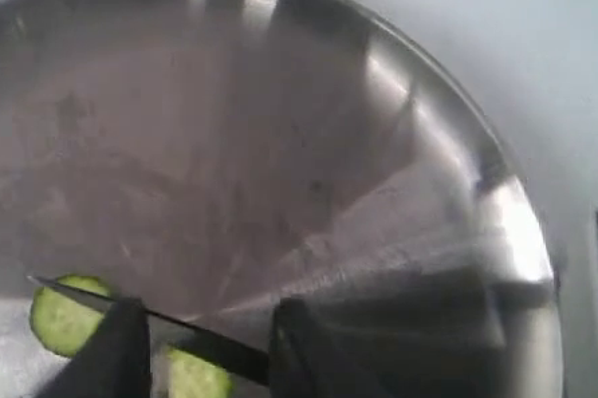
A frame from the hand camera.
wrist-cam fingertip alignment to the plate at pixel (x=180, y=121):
left: 10 millimeters / up: 3 millimeters
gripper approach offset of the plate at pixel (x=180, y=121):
137 millimeters
